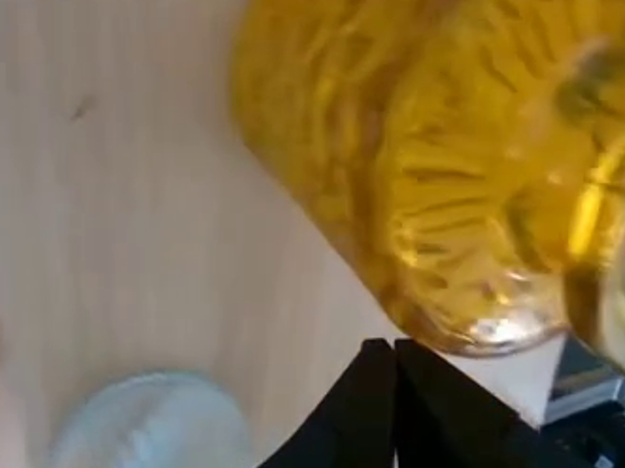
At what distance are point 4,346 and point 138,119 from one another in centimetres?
20.7

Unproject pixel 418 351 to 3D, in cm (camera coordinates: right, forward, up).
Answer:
(1.7, 9.7, -1.9)

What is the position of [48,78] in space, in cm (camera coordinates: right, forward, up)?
(-11.0, 26.1, 6.5)

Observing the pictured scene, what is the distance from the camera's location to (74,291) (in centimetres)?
14.7

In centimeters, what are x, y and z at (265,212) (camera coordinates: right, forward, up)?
(-1.2, 16.2, 0.6)

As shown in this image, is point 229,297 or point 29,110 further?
point 29,110

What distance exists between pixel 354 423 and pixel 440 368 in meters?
0.024

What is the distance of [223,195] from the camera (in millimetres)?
155

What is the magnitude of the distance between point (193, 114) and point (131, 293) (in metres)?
0.047

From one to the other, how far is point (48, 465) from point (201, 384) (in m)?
0.044

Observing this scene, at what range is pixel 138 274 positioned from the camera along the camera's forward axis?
0.152 m

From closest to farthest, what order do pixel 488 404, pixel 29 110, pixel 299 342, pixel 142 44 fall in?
pixel 488 404 → pixel 142 44 → pixel 299 342 → pixel 29 110

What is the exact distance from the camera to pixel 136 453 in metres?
0.159

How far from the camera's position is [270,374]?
0.184 m

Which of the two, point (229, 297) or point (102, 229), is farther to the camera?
point (229, 297)

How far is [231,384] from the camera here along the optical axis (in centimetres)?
17.8

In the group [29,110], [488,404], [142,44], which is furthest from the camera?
[29,110]

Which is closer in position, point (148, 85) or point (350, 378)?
point (350, 378)

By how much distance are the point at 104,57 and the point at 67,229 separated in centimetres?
3.9

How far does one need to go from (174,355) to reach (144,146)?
0.058 meters

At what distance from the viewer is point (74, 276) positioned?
14.6 cm

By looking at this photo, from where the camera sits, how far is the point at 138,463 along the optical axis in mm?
158

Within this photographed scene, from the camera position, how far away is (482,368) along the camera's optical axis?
229 mm
